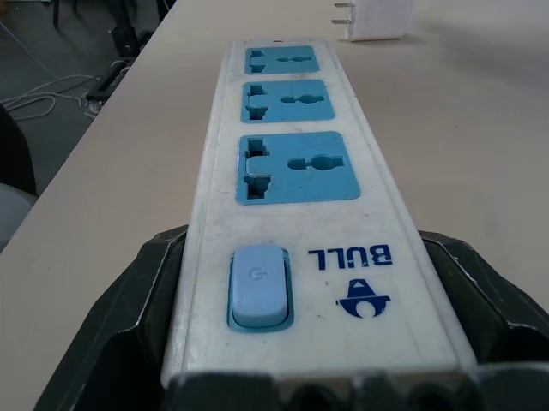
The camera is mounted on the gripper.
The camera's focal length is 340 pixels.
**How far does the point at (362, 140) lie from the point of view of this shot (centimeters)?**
10.1 centimeters from the camera.

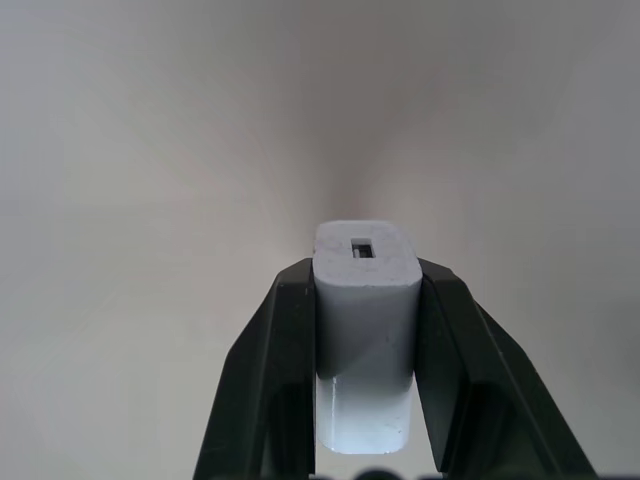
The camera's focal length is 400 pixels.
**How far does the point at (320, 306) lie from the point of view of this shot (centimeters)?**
7.9 centimeters from the camera.

